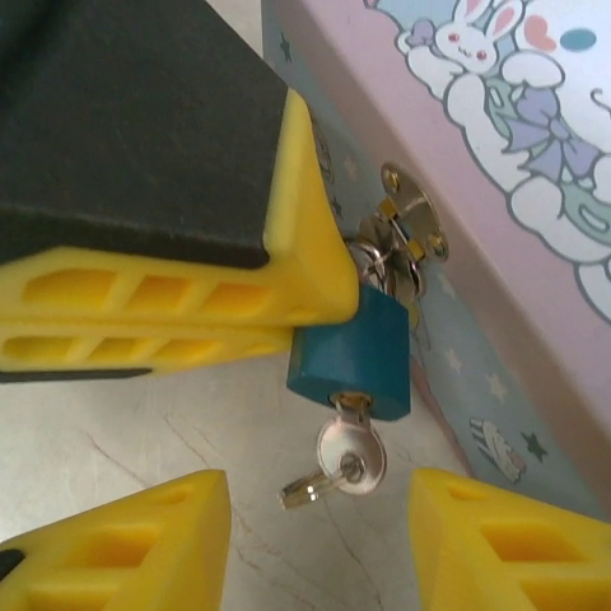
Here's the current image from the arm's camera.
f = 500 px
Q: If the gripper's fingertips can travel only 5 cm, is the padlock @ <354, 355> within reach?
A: yes
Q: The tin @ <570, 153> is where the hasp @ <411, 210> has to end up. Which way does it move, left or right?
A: right
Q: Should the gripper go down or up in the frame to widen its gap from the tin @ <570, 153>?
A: down
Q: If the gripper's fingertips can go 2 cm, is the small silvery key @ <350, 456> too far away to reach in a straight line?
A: no
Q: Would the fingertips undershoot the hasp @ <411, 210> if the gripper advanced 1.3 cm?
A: yes
